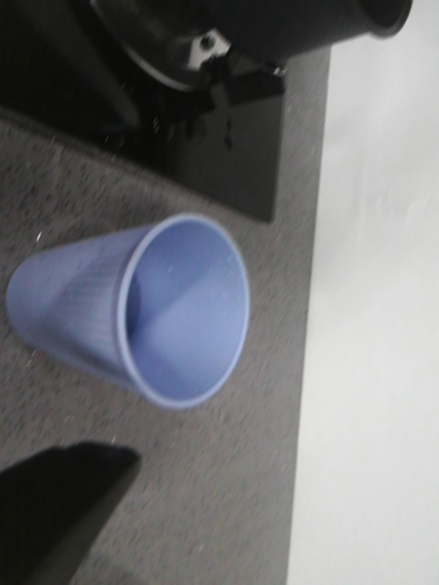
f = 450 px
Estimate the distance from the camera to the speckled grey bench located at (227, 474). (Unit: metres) 0.410 m.
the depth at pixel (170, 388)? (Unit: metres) 0.203 m.
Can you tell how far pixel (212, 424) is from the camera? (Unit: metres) 0.389 m.
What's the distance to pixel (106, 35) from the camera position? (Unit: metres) 0.268 m.
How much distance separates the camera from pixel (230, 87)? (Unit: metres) 0.341 m.
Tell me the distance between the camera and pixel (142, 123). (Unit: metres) 0.303 m.
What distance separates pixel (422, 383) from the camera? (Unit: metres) 0.432 m.
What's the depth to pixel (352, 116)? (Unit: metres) 0.490 m.
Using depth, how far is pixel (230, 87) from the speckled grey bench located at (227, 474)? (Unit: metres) 0.328 m.
